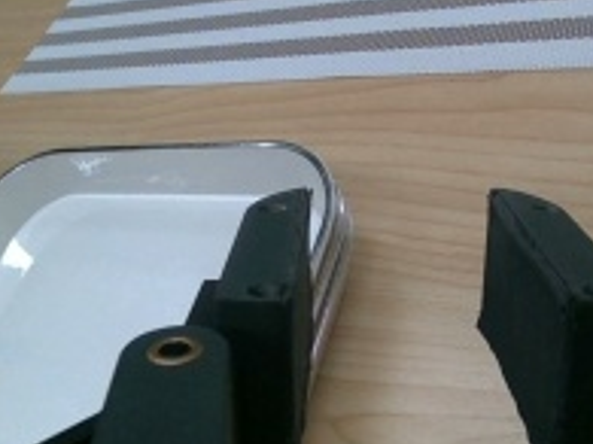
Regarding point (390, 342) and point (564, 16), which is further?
point (564, 16)

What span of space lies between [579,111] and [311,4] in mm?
142

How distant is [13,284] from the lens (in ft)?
0.83

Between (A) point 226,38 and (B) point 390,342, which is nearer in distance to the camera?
(B) point 390,342

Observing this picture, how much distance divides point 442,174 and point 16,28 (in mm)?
316

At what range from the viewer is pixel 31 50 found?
0.39 m

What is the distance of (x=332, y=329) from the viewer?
0.19 m

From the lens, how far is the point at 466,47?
0.24 metres

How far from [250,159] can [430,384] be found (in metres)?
0.09

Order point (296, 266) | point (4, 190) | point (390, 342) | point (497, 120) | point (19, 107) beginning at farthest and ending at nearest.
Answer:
point (19, 107) → point (4, 190) → point (497, 120) → point (390, 342) → point (296, 266)

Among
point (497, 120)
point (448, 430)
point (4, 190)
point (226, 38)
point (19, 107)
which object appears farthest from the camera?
point (19, 107)

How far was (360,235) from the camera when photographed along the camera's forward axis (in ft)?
0.68

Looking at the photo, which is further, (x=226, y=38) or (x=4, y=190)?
(x=226, y=38)

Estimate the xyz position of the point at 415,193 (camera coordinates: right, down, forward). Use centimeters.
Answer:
(3.8, -0.9, 21.0)

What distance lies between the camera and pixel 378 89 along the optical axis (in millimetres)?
245

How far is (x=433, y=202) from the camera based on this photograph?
20.5 cm

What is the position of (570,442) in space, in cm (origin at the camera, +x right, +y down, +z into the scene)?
(3.2, 2.6, 7.6)

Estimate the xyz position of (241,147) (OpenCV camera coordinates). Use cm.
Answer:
(-1.7, -2.3, 20.7)

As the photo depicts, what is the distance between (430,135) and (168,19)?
0.595 feet

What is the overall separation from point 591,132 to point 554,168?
0.056 feet

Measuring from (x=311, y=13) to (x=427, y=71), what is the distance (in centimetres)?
7.7

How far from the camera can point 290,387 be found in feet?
0.25

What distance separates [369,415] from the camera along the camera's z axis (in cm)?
17.3
